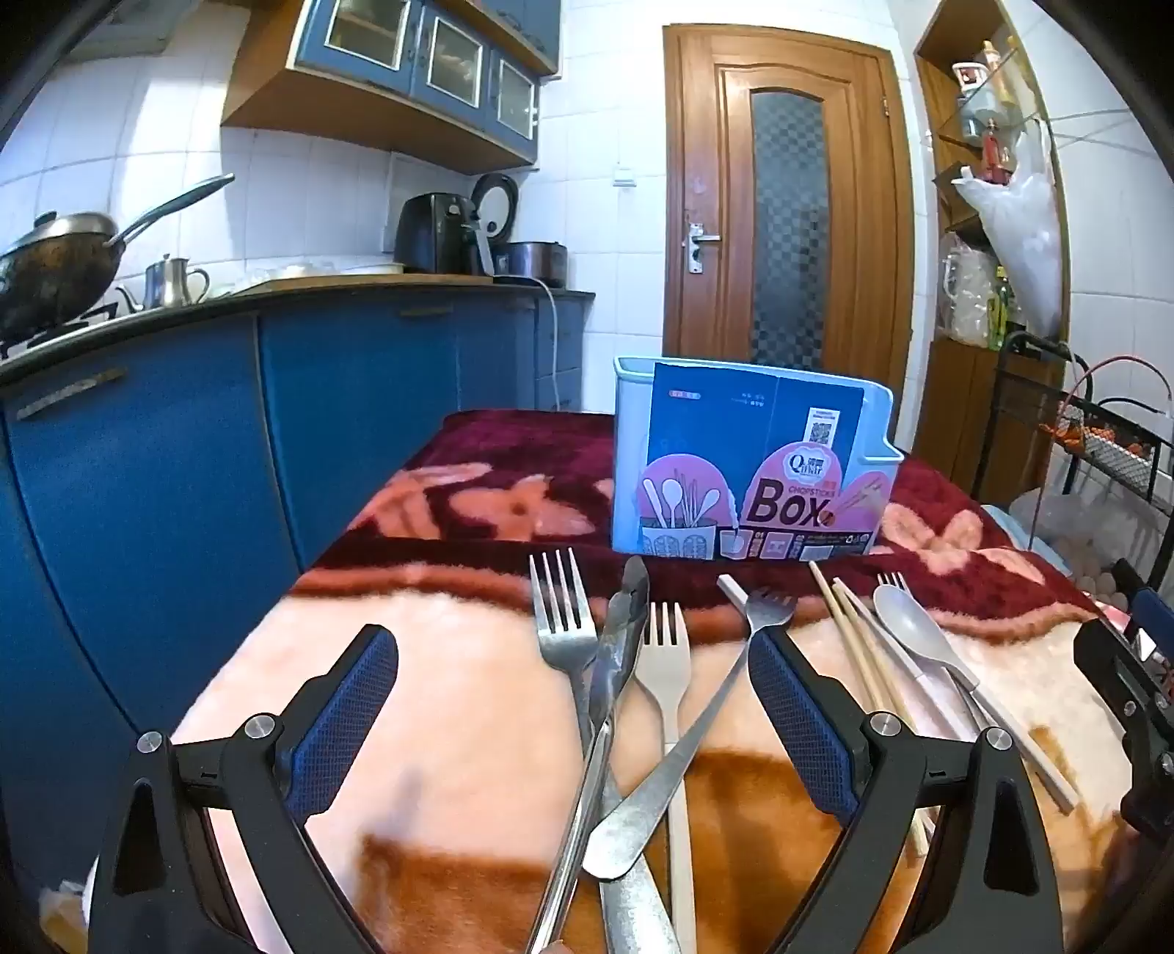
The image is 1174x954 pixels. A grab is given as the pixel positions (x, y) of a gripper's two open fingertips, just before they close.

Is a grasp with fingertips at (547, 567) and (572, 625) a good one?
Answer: No

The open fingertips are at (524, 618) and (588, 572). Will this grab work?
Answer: No

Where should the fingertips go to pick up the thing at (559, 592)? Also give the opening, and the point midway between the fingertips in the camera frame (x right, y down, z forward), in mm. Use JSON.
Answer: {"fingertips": [[511, 601], [603, 589]], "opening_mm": 46, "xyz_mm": [-9, 45, 217]}

